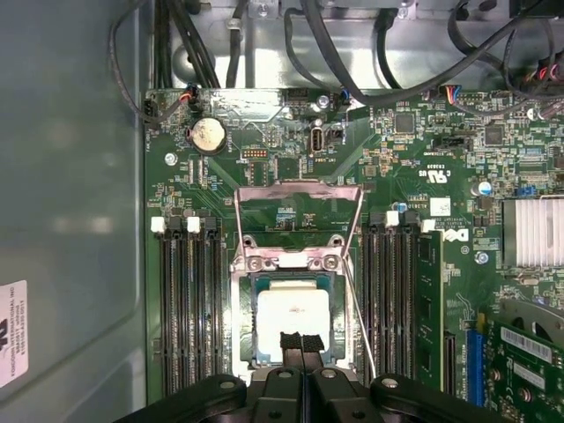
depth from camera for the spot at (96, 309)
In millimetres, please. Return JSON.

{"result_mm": 162}

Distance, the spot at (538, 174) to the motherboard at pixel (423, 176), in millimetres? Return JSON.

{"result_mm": 77}

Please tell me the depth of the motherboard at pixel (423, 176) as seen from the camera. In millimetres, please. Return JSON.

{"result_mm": 223}

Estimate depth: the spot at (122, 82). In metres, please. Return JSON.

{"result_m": 0.178}

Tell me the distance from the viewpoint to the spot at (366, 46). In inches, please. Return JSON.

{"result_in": 9.3}

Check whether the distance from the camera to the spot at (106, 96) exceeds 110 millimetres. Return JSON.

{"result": true}

